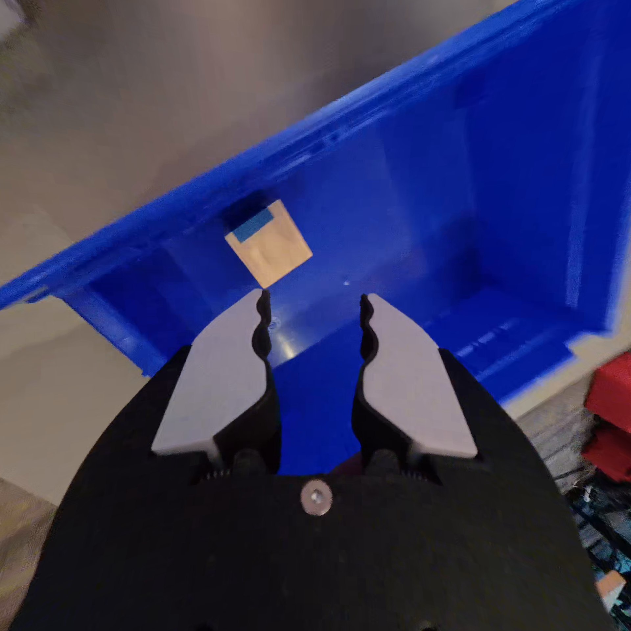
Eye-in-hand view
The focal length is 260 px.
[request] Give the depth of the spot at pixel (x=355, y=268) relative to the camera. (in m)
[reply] 0.23 meters
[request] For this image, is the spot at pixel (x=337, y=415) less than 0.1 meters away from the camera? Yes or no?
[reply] No
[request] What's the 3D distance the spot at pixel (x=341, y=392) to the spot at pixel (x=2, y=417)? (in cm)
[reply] 26 centimeters
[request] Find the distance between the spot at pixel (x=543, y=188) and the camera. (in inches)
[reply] 7 inches
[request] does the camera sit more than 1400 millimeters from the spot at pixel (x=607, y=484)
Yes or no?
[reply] Yes
